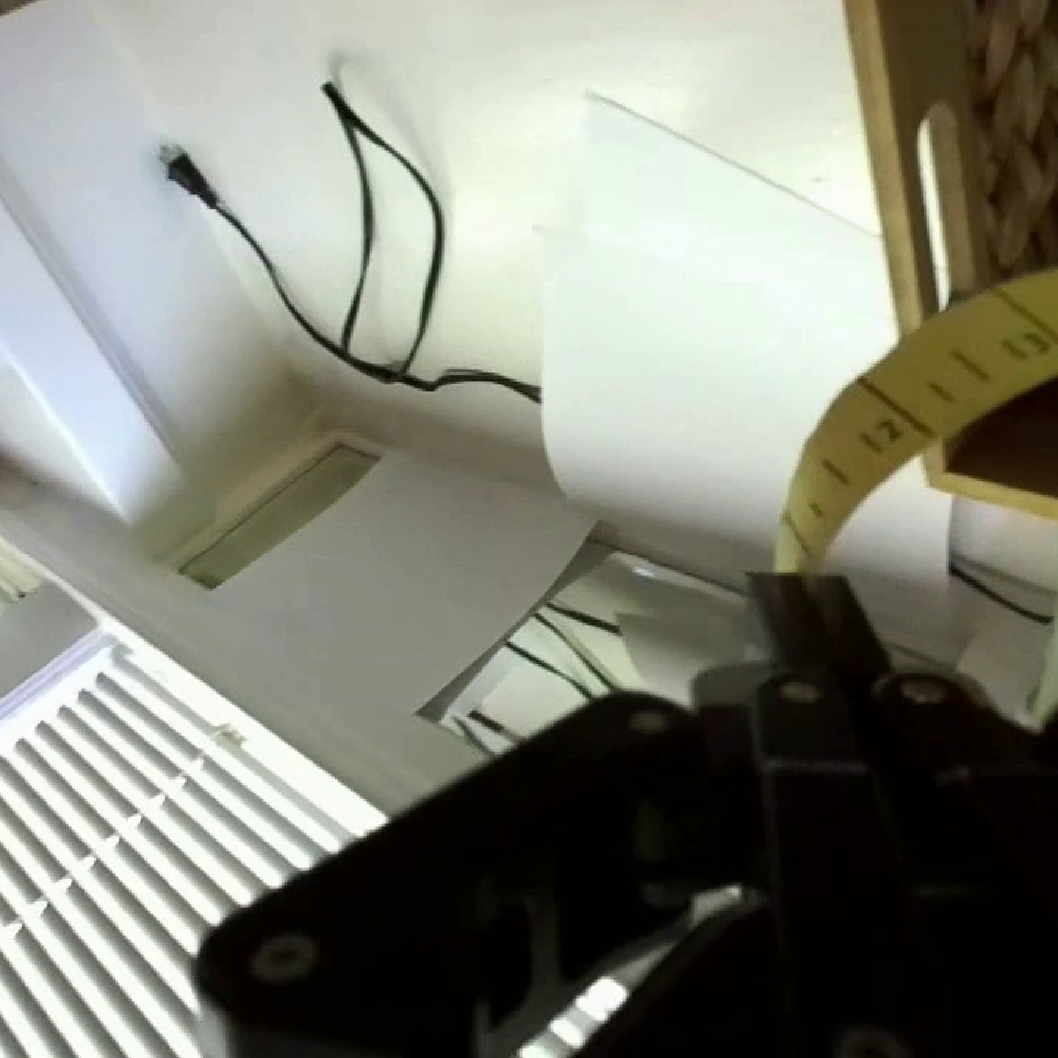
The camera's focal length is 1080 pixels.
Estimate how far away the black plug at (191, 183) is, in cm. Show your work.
Physical size ≈ 6.3 cm
Edges: (162, 147), (211, 208)
Apparent size = √((211 - 162)² + (208 - 147)²) = 78 px
Depth = focal length × physical size / apparent size = 1080 × 6.3 / 78 = 87.2 cm
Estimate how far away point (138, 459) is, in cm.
92.5
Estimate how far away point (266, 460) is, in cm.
103.2
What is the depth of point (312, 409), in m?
1.053
